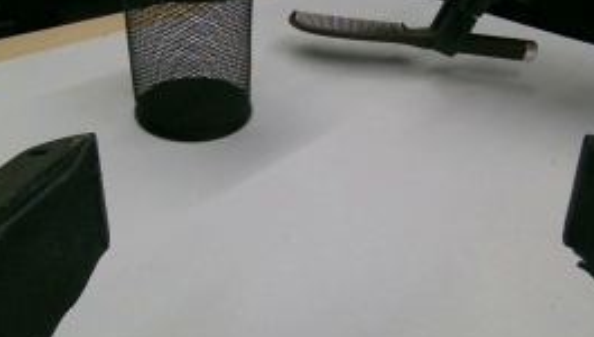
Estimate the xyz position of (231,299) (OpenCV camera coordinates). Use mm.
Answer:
(-30, 60, 226)

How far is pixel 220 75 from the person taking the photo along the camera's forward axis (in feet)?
1.002

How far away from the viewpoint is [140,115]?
33.3cm

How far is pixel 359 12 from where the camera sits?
56.1cm

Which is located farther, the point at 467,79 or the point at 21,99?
the point at 467,79

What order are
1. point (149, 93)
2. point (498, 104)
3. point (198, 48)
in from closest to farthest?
1. point (198, 48)
2. point (149, 93)
3. point (498, 104)

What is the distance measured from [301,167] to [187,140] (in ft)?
0.260

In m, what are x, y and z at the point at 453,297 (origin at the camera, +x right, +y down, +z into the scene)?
(0.076, 0.062, 0.236)

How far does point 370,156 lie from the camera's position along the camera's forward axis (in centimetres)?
32.8

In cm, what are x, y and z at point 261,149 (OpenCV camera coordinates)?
(-2.4, -1.3, 32.5)

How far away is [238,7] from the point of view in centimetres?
28.8

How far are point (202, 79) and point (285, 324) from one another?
0.159 meters

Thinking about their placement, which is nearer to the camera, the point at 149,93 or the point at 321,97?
the point at 149,93

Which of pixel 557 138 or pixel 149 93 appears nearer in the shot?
pixel 149 93

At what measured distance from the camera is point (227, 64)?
0.997 ft

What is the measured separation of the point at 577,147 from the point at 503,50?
0.108 m

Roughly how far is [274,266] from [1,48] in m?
0.386

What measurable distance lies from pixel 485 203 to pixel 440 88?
0.151m

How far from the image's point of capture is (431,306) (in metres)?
0.230

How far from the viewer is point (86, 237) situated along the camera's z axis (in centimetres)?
8.4

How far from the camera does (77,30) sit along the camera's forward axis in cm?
51.3

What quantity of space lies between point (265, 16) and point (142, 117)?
0.244m

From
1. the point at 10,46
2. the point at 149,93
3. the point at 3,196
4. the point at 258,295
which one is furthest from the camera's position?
the point at 10,46
